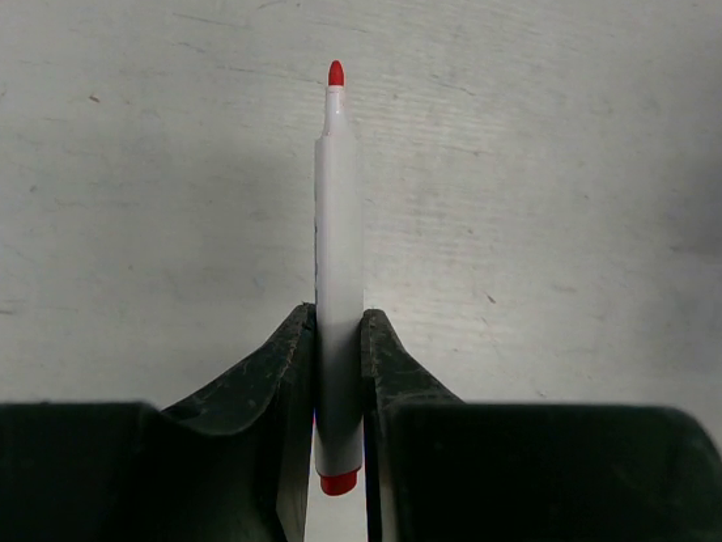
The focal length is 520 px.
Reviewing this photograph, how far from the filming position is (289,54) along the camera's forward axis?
20.4cm

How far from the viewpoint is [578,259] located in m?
0.24

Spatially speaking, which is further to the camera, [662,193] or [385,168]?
[662,193]

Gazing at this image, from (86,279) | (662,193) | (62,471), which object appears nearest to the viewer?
(62,471)

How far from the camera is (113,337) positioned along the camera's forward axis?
21.9 centimetres

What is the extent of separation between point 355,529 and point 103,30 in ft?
0.81

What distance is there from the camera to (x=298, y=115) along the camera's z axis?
8.25 inches

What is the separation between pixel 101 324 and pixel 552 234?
204 millimetres

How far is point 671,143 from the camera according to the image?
0.24 metres

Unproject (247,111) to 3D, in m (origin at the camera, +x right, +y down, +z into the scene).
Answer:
(-0.046, -0.064, 0.207)

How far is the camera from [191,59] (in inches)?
7.85

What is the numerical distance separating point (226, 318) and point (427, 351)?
9.2 cm

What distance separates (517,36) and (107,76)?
0.17 m

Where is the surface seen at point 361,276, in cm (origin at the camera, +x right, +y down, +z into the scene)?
(0.0, 0.2, 13.7)

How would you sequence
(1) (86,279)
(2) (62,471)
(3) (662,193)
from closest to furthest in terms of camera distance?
1. (2) (62,471)
2. (1) (86,279)
3. (3) (662,193)

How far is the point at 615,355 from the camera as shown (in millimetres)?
256

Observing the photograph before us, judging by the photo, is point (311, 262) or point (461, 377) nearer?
point (311, 262)

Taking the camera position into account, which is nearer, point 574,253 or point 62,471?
point 62,471

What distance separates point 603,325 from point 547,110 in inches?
4.24

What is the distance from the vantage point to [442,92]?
0.22 metres

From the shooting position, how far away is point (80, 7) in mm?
190

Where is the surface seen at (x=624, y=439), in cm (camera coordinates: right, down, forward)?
(1.7, 1.1, 3.3)

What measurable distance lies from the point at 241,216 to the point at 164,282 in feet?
0.14
